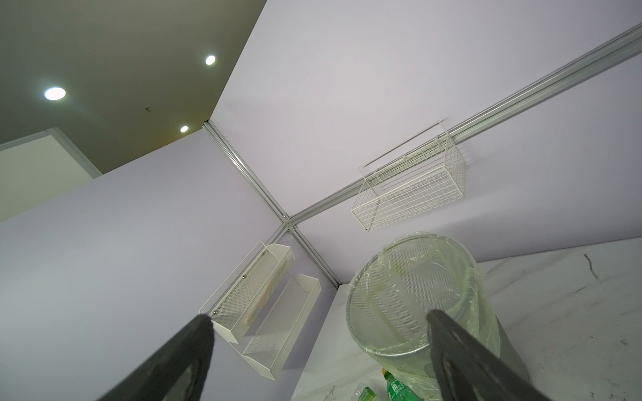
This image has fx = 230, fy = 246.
closest between the surface at column 241, row 303 and the surface at column 423, row 253	The surface at column 423, row 253
closest between the surface at column 422, row 68 and the surface at column 68, row 168	The surface at column 422, row 68
closest between the surface at column 278, row 175 and the surface at column 365, row 297	The surface at column 365, row 297
the surface at column 411, row 307 depth (from camera)	22.4 inches
